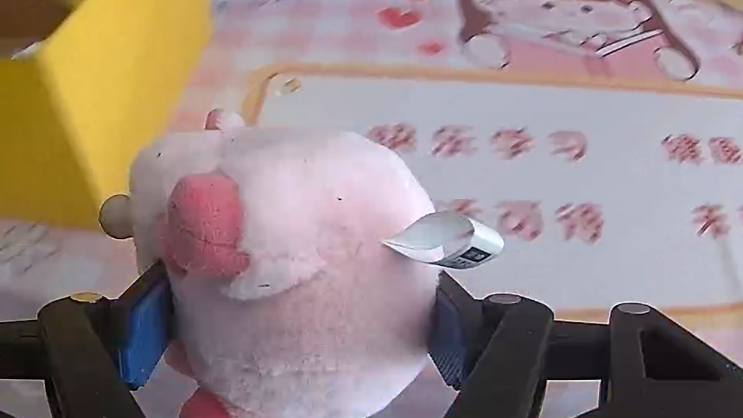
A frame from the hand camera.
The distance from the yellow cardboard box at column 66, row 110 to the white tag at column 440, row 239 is 21.3 cm.
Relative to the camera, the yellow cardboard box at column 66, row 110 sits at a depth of 26.8 cm.
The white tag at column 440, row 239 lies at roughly 10.6 cm from the camera.
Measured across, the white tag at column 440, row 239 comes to 1.1 cm.
